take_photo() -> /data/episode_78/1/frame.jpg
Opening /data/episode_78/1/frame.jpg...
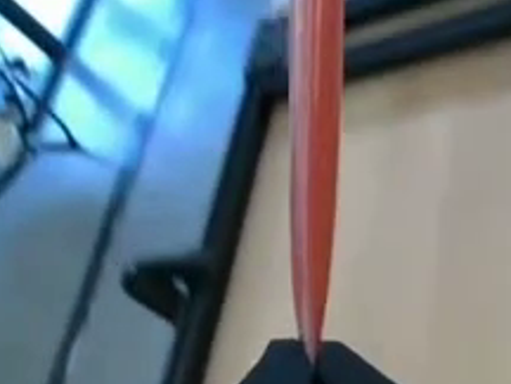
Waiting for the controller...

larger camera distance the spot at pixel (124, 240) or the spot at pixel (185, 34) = the spot at pixel (185, 34)
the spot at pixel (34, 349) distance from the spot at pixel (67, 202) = 0.53 meters
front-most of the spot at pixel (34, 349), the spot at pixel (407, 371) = the spot at pixel (407, 371)
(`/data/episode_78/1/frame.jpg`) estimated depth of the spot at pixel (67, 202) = 2.46 meters
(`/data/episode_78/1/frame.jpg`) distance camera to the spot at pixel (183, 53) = 2.53 meters
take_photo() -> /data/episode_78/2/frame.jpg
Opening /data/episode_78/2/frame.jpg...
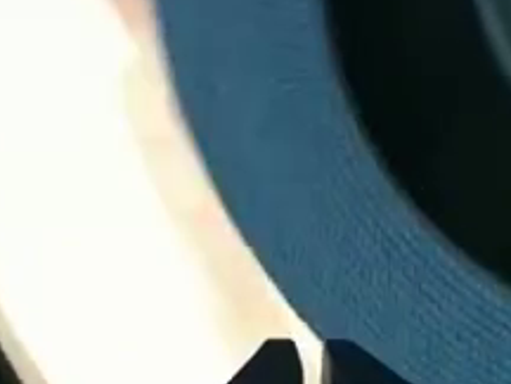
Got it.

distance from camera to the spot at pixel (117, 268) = 0.38 meters
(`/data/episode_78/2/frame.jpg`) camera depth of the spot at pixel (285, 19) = 0.27 meters
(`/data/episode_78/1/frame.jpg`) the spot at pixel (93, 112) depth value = 2.67 meters
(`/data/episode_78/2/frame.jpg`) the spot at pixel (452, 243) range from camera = 0.26 meters
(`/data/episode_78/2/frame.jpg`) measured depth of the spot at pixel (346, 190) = 0.28 meters
